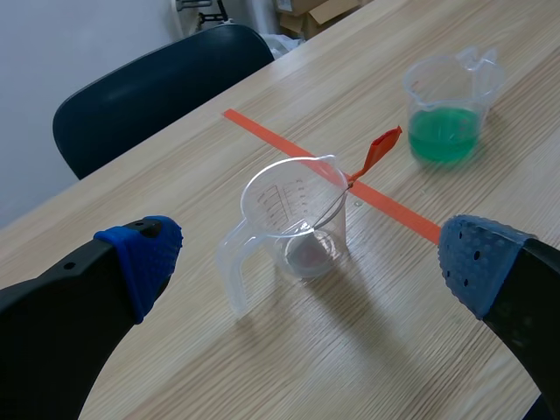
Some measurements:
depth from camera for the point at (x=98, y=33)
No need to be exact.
124 cm
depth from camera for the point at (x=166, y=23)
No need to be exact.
182 cm
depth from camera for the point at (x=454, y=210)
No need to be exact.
34 cm
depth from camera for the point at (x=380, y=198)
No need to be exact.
37 cm
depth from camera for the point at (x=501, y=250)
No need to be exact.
8 cm
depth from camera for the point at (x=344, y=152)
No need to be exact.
44 cm
